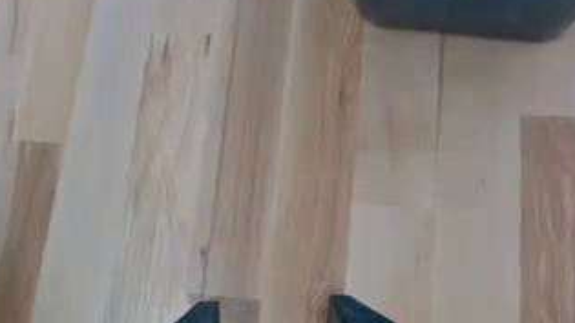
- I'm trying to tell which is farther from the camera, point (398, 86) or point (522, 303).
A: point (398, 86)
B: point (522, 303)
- A
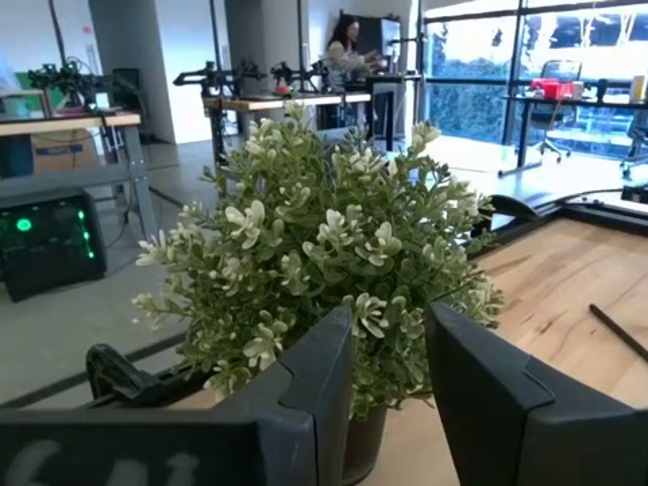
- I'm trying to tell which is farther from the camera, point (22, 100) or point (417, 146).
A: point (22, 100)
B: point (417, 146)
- A
